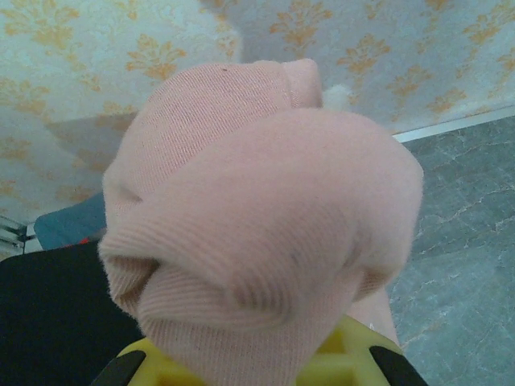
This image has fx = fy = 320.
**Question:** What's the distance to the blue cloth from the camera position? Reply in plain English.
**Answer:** Roughly 422 millimetres.

